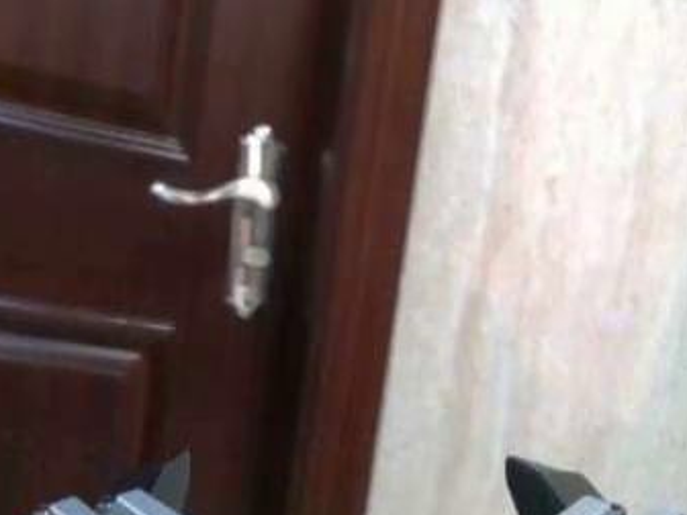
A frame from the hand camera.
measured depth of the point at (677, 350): 70.0 centimeters
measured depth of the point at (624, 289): 67.3 centimeters
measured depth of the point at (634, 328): 68.3 centimeters
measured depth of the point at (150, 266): 63.6 centimeters
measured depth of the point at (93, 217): 61.6 centimeters
